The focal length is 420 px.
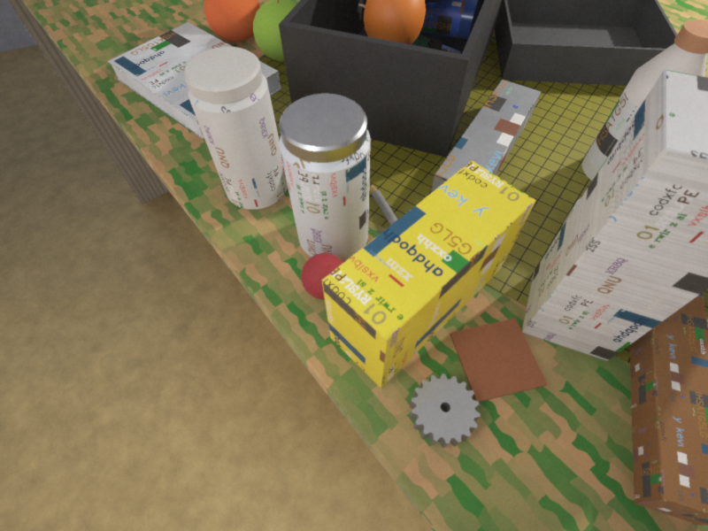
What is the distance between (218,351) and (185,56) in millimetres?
977

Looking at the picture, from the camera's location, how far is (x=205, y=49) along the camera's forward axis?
1.911ft

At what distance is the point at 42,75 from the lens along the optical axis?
7.214ft

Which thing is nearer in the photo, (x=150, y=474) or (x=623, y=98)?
(x=623, y=98)

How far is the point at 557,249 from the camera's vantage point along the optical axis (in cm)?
33.8

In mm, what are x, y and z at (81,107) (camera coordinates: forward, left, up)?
(1318, 858, 498)

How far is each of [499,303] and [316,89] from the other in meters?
0.314

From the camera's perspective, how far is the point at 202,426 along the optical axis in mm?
1219

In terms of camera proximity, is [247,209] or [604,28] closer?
[247,209]

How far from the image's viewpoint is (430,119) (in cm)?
46.2

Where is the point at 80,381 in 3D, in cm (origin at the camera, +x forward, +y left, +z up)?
(129.6, 85.0, -36.1)

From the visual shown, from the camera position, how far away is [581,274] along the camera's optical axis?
285mm

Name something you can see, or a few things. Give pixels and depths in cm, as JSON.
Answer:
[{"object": "box", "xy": [422, 270], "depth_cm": 29.0}, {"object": "bin", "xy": [580, 29], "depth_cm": 63.9}, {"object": "gear", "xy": [451, 404], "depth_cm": 32.2}]

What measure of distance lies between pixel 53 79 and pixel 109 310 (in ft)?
5.035

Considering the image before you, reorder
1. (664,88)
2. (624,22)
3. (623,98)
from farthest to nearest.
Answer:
(624,22) → (623,98) → (664,88)

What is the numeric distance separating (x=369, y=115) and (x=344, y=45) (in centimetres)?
8.2

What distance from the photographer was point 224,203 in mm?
462

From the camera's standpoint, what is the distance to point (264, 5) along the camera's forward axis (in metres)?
0.559
